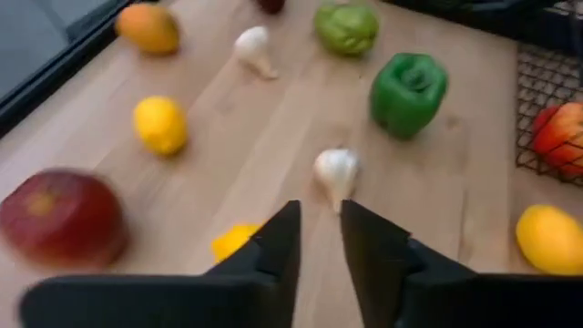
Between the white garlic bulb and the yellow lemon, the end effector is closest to the yellow lemon.
